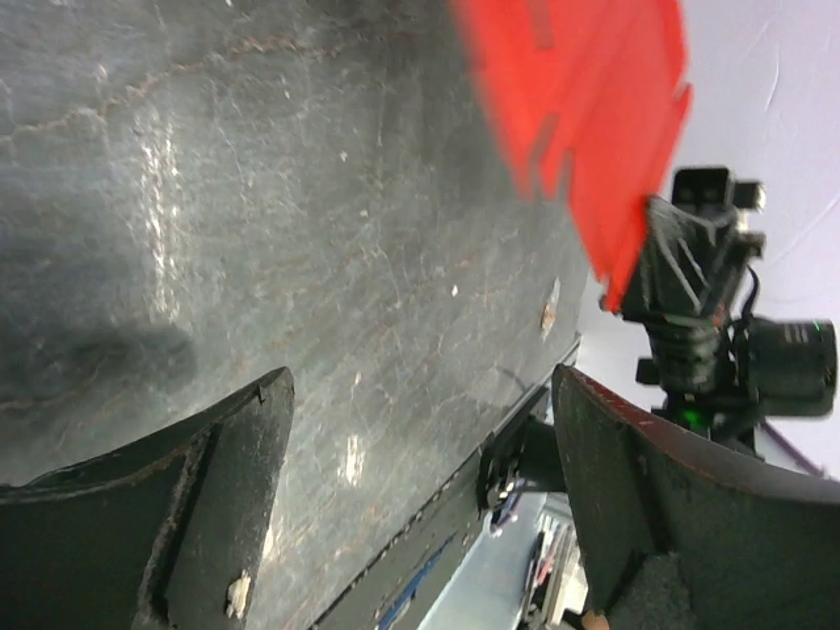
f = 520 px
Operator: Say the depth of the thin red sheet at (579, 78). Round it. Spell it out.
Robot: Twenty-one centimetres.
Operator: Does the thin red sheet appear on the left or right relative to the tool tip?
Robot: Right.
